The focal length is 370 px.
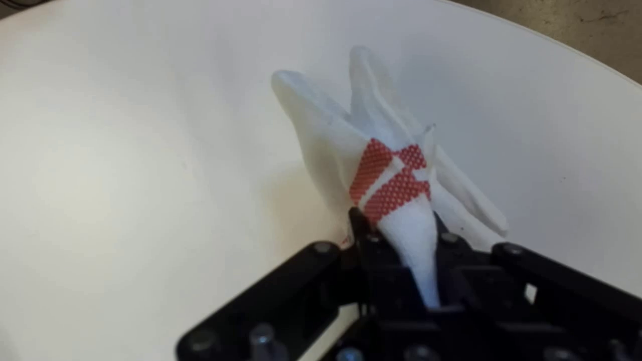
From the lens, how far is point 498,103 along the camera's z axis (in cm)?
21.6

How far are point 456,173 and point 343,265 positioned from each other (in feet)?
0.42

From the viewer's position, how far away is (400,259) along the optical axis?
0.388 feet

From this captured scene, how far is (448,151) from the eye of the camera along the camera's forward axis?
22.1 centimetres

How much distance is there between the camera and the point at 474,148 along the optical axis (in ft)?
0.72

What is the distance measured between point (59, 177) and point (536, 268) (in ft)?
0.92

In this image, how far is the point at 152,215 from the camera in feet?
0.81

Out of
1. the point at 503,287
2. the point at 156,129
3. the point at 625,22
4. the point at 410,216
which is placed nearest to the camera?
the point at 503,287

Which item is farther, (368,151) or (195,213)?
(195,213)

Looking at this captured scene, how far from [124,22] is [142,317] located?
0.645 ft

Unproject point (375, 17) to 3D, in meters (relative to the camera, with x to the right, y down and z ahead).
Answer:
(0.032, -0.097, 0.217)

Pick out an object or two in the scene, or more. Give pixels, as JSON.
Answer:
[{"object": "towel", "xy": [321, 118]}]

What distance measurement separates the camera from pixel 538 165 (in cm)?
21.7

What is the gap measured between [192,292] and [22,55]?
19.4 centimetres

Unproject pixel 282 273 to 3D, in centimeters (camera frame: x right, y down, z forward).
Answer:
(-1.1, 2.7, 10.7)

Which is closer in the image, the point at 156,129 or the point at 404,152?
the point at 404,152

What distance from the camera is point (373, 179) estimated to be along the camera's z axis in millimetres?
143

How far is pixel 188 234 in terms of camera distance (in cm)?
24.5
